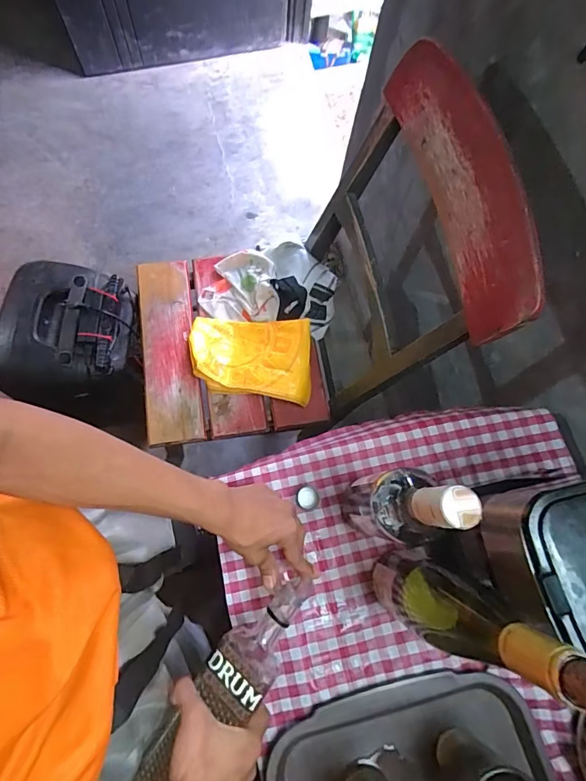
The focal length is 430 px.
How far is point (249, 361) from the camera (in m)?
0.851
